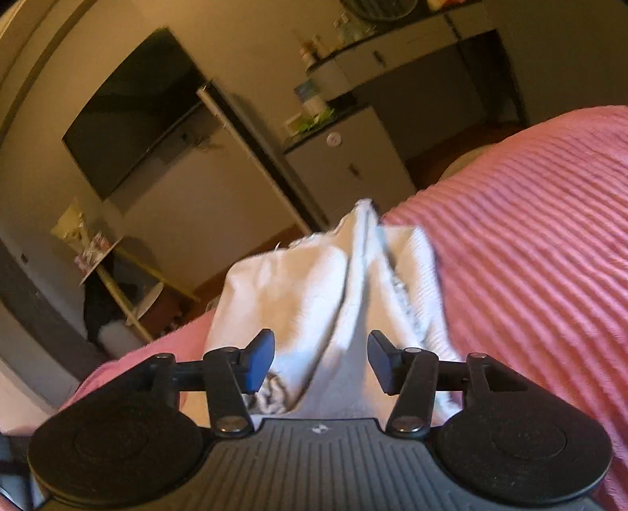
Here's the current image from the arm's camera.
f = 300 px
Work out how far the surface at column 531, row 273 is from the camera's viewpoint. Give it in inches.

Roughly 6.4 in from the viewpoint.

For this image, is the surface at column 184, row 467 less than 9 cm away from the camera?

Yep.

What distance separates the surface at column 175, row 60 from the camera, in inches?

About 46.7 in.

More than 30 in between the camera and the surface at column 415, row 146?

Yep.

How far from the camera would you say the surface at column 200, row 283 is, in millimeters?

About 1934 mm from the camera.

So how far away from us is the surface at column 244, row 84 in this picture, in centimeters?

Roughly 127.4 cm from the viewpoint.

